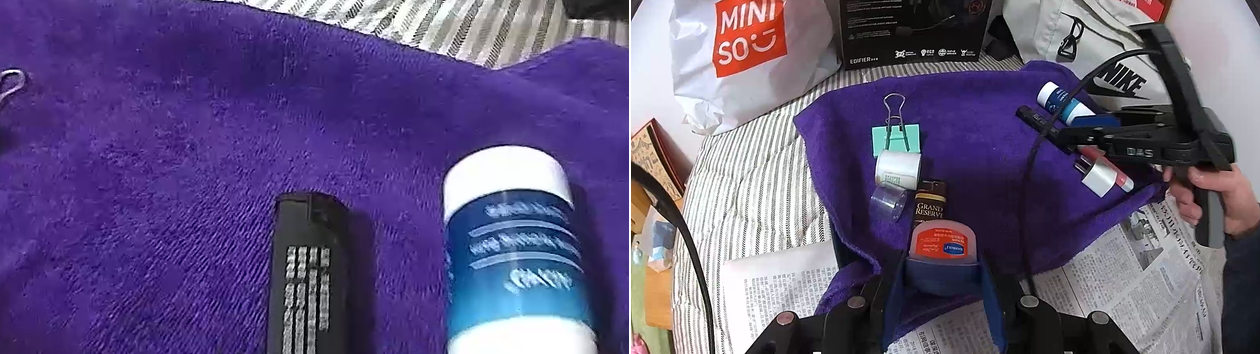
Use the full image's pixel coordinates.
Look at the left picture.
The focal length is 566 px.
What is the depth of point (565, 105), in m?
0.151
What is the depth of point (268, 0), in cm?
23.8
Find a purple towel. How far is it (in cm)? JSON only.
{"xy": [146, 196], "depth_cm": 17.7}
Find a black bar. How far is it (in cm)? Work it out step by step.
Position in the image: (309, 306)
Edges: (266, 340), (349, 340)
Apparent size = 349 - 266 = 83 px
Actual size ≈ 2.1 cm
Depth = focal length × actual size / apparent size = 566 × 2.1 / 83 = 14.3 cm
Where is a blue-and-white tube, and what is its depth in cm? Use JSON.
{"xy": [522, 306], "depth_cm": 11.7}
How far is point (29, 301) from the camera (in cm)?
15.8
